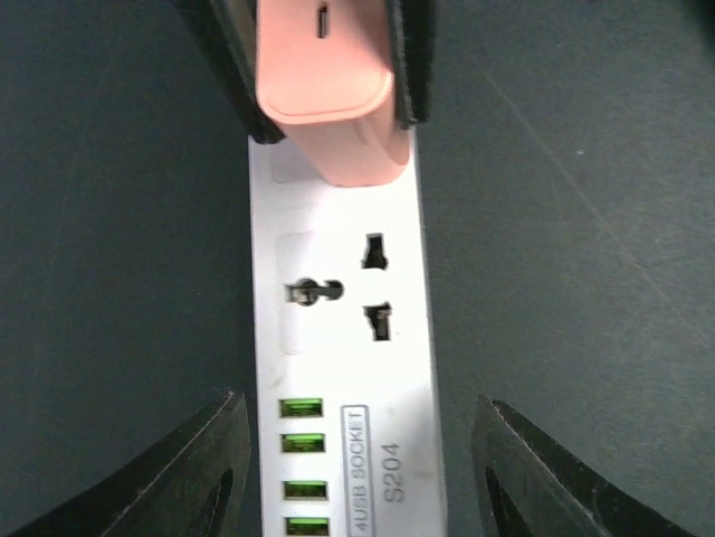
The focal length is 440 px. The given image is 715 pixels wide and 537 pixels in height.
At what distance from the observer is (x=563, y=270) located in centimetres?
13.9

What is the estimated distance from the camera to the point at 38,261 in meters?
0.18

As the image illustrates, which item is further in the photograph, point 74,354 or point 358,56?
point 74,354

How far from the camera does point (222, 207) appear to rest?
164 millimetres

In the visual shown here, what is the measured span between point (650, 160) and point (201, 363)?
0.17 meters

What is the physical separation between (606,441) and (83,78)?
237 mm

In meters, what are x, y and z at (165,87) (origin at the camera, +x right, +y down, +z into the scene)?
(-0.076, -0.073, 0.175)

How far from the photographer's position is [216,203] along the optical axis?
0.16 metres

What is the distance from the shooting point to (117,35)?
0.18m

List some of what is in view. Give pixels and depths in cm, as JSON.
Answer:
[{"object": "plug", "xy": [330, 101], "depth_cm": 8.5}]

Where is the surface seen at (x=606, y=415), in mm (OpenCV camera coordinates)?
(76, 45, 132)

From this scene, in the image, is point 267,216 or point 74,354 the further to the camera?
point 74,354

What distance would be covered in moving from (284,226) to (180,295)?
0.198 feet

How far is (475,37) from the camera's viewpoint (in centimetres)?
15.4

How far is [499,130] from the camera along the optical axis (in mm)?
149

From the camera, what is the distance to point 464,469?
0.14m

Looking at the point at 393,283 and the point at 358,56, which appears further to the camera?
the point at 393,283

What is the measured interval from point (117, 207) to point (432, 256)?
124 mm
